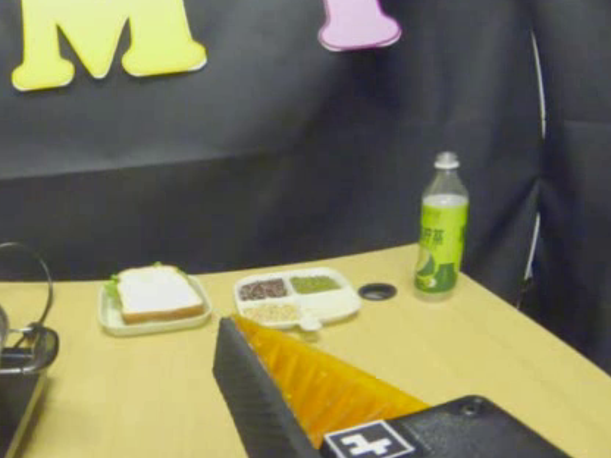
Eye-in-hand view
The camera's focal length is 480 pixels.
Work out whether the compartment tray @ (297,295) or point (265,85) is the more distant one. point (265,85)
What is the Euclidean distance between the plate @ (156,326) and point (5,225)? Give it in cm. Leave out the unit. 43.5
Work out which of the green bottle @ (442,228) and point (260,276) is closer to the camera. green bottle @ (442,228)
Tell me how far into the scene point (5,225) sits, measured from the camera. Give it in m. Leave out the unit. 0.751
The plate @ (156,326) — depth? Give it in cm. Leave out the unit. 57.2
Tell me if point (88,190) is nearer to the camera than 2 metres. yes
